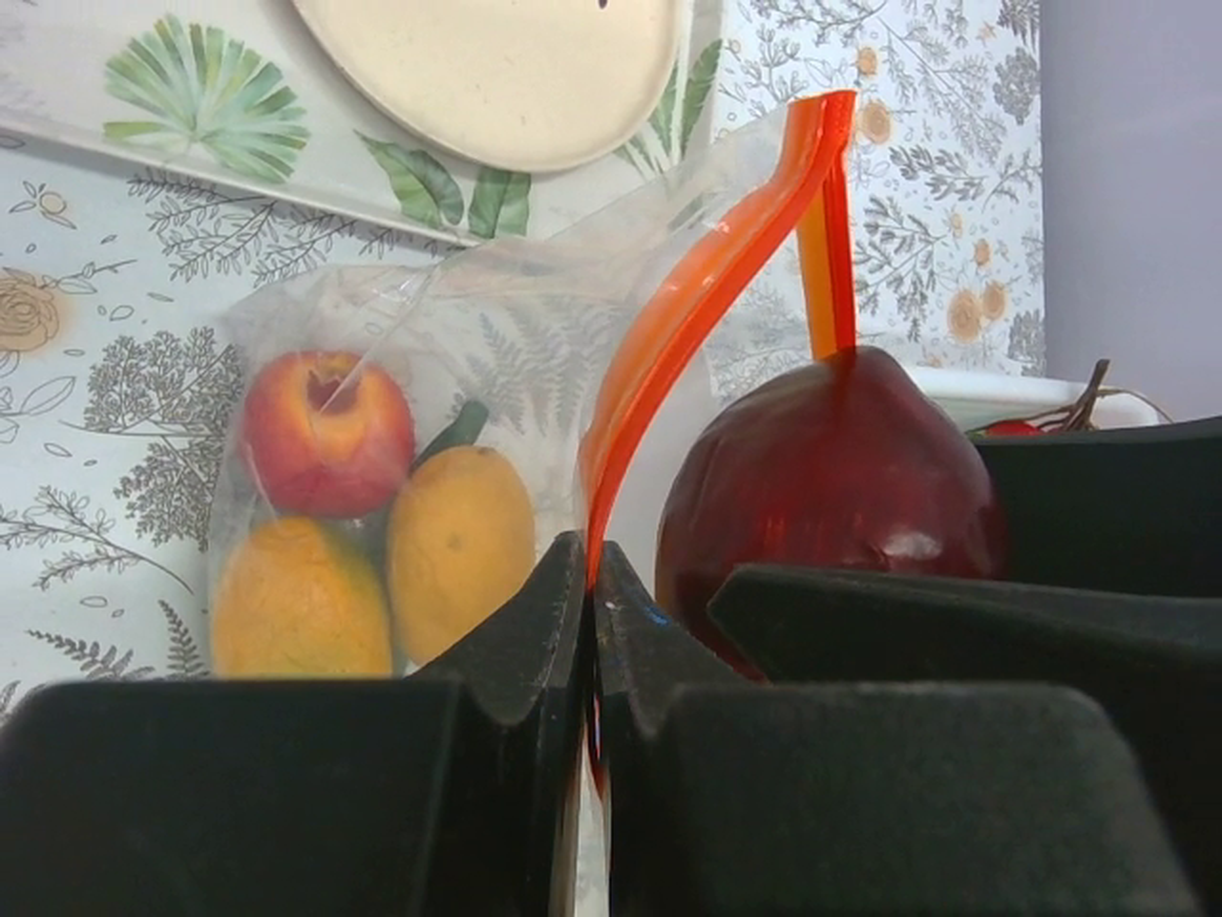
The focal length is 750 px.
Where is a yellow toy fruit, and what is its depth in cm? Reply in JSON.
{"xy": [298, 610], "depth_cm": 25.5}
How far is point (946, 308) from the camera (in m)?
0.548
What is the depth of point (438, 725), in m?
0.032
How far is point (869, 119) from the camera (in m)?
0.498
